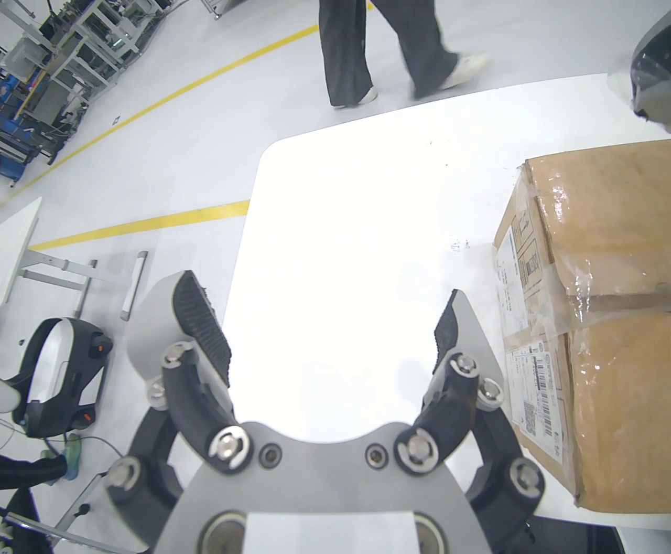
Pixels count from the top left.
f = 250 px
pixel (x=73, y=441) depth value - 1.43 metres.
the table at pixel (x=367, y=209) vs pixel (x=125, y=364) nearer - The table at pixel (x=367, y=209).
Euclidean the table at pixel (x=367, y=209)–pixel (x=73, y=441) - 2.27 metres.
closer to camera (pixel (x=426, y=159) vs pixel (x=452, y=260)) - Pixel (x=452, y=260).
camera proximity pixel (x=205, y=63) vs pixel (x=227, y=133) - Pixel (x=227, y=133).
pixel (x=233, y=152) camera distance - 1.62 metres.
